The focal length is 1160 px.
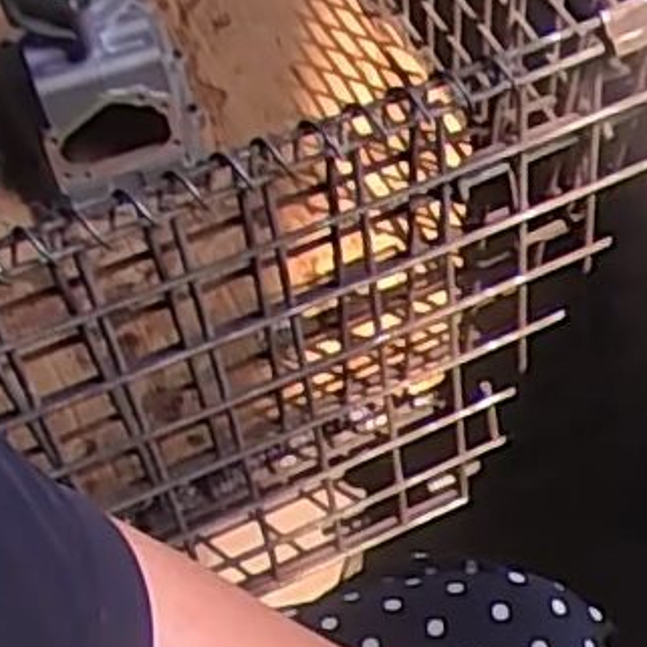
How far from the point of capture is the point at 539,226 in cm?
77.4

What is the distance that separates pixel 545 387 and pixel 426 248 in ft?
0.906

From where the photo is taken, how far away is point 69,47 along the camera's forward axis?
3.149ft

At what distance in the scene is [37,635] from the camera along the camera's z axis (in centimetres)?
24.6

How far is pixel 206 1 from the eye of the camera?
47.41 inches

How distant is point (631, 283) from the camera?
33.04 inches

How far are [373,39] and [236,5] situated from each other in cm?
14.3

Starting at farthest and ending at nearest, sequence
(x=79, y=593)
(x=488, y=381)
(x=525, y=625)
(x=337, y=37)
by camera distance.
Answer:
(x=337, y=37) → (x=488, y=381) → (x=525, y=625) → (x=79, y=593)

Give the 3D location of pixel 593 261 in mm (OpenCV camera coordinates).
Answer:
(189, -44, 806)

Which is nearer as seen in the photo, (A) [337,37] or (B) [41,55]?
(B) [41,55]

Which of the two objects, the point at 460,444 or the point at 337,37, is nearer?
the point at 460,444

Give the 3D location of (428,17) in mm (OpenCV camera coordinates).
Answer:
(95, -275, 1056)

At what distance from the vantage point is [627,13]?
0.666m

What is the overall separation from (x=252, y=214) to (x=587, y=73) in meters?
0.228

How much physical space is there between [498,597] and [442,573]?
36mm

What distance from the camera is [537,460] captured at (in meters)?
1.010

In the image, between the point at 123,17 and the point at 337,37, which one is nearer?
the point at 123,17

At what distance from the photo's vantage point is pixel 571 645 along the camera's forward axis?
0.527 m

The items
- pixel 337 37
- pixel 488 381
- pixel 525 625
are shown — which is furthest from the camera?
pixel 337 37

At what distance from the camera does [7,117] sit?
1.112m

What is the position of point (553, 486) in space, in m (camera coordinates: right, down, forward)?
(0.206, 0.146, 1.024)

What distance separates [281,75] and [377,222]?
485mm

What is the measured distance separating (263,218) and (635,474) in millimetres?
485
